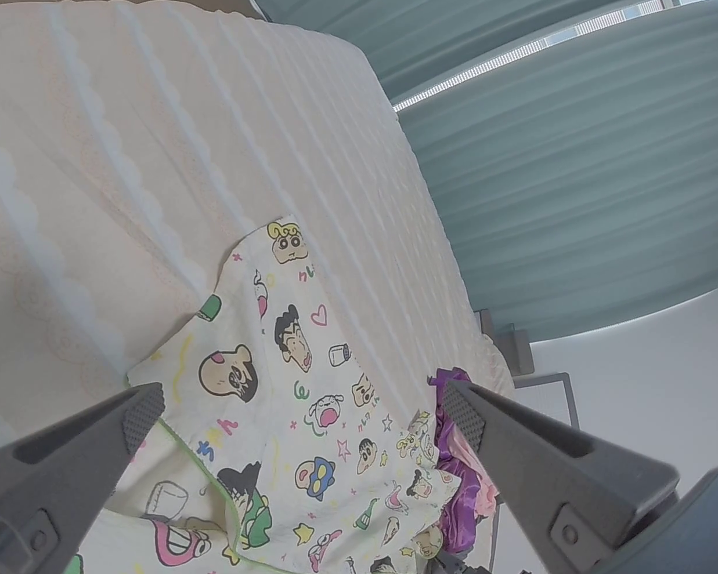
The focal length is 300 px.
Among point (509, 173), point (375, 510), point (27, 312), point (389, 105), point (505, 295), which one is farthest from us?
point (505, 295)

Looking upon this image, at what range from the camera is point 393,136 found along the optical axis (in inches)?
34.97

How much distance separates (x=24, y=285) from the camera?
94 millimetres

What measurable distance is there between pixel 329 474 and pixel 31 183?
337 mm

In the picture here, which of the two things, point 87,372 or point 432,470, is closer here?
point 87,372

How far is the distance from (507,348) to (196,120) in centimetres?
215.4

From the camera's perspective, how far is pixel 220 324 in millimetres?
196

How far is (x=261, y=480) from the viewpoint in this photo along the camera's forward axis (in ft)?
0.674

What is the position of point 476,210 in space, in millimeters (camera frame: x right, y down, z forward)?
(632, -387, 1552)

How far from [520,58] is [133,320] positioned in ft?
5.091

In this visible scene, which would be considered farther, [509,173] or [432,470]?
[509,173]

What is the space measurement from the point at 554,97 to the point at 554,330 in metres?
1.502

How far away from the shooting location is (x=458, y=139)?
1.322 m

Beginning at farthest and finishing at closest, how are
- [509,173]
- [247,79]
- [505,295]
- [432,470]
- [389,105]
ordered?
1. [505,295]
2. [509,173]
3. [389,105]
4. [432,470]
5. [247,79]

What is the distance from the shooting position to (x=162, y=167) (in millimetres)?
180

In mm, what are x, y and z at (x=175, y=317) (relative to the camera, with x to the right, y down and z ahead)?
(-118, 23, 175)

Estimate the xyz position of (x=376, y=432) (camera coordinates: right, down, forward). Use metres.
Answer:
(0.027, 0.189, 0.382)

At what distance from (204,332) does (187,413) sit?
2.09 inches

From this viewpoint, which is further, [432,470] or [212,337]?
[432,470]

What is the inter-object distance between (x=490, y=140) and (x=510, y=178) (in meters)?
0.223

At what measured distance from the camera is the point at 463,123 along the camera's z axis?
126.6 centimetres

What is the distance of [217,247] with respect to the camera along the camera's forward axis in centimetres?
21.8

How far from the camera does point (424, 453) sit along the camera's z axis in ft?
1.721
